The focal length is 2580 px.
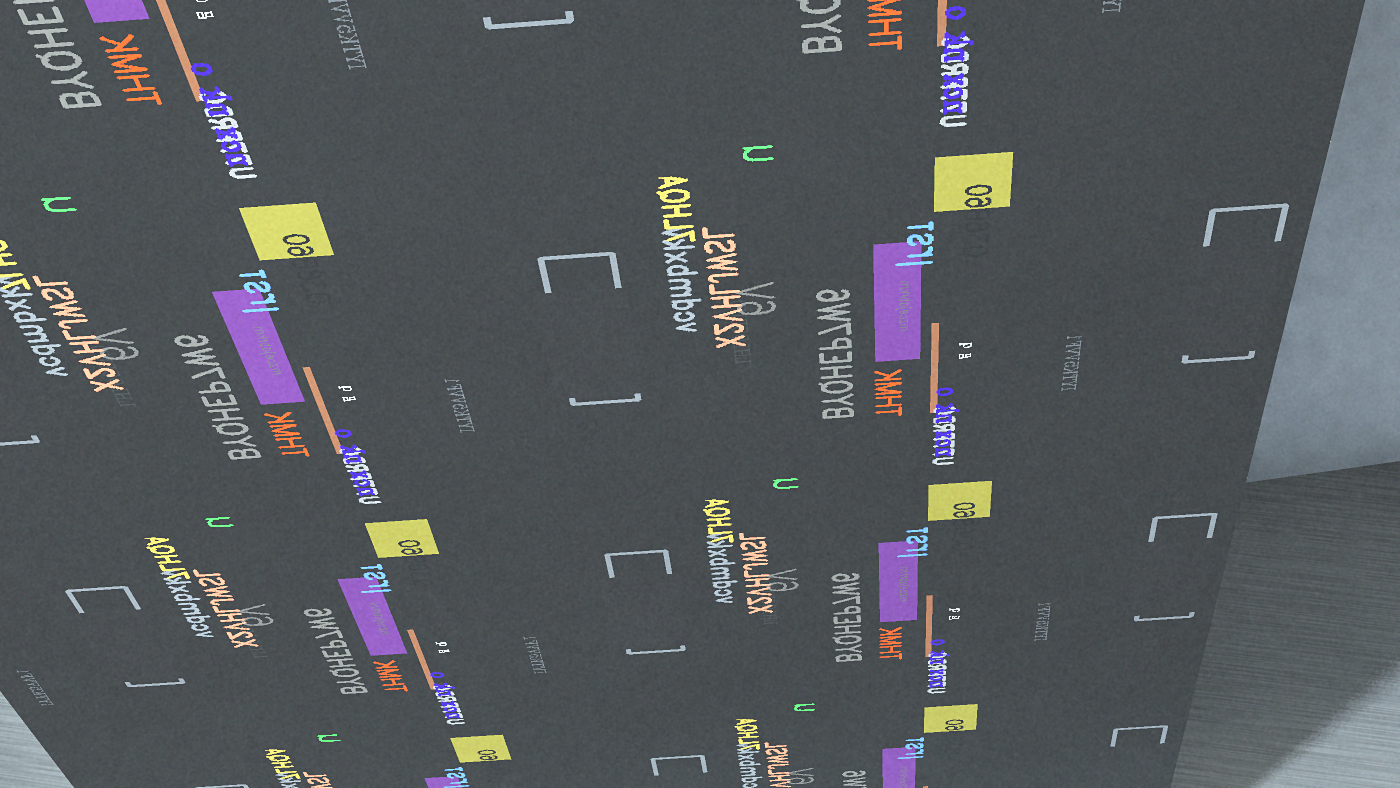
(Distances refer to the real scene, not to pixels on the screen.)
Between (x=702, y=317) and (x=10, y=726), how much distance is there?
26.1cm

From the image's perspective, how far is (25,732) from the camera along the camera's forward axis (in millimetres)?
513

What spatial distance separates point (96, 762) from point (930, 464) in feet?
0.517

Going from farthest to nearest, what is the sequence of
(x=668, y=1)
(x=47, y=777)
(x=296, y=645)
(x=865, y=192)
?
(x=47, y=777) → (x=296, y=645) → (x=865, y=192) → (x=668, y=1)

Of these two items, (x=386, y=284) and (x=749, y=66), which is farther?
(x=386, y=284)

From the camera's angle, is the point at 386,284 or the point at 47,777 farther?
the point at 47,777

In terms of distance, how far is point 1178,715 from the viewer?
418 mm

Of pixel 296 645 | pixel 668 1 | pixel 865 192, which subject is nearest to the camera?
pixel 668 1

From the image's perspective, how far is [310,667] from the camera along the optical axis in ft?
1.274

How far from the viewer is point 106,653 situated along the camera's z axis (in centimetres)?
38.1

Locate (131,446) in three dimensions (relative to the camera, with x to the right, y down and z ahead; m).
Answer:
(-0.072, 0.007, 0.327)

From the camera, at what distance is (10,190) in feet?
0.911

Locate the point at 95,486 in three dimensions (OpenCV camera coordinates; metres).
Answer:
(-0.079, 0.012, 0.336)

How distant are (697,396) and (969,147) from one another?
0.195ft

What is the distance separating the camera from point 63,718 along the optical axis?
401mm

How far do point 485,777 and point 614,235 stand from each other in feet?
0.538

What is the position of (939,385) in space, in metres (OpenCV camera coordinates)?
(0.030, -0.001, 0.322)

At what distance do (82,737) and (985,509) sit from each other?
0.501ft

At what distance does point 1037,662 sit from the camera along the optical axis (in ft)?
1.305

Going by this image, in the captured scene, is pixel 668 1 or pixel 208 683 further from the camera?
pixel 208 683

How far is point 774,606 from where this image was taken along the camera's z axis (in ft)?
1.235

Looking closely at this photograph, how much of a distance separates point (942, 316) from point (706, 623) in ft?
0.292

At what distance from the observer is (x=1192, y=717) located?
0.498 meters
